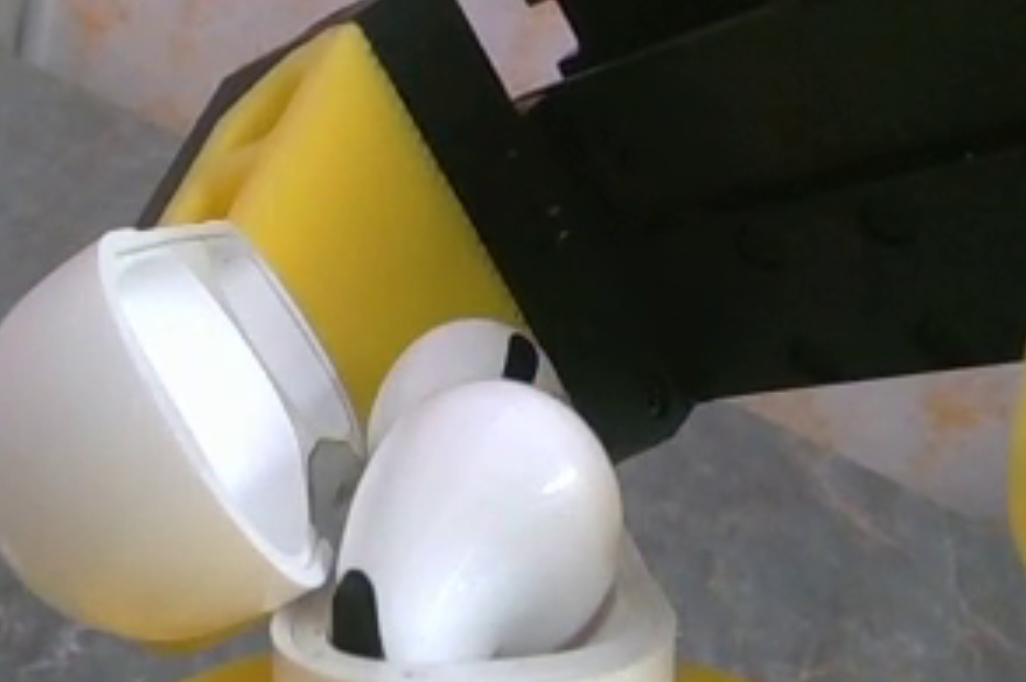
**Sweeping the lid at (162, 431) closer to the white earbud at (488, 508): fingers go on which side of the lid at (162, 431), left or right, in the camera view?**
left

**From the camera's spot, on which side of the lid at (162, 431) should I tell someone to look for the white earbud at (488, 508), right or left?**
right

